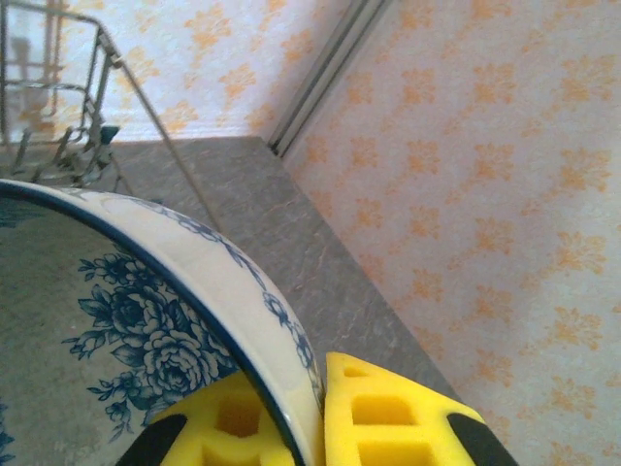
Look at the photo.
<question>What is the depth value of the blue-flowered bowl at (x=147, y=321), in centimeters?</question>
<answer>About 11.3cm</answer>
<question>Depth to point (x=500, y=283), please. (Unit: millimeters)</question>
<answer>About 498mm</answer>
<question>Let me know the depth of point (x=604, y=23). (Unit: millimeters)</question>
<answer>About 378mm</answer>
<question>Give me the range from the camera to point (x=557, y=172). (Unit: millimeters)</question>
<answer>About 430mm</answer>
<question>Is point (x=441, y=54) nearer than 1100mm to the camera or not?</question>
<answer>Yes</answer>
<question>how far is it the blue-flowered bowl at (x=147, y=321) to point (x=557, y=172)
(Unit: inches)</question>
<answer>About 18.3in</answer>
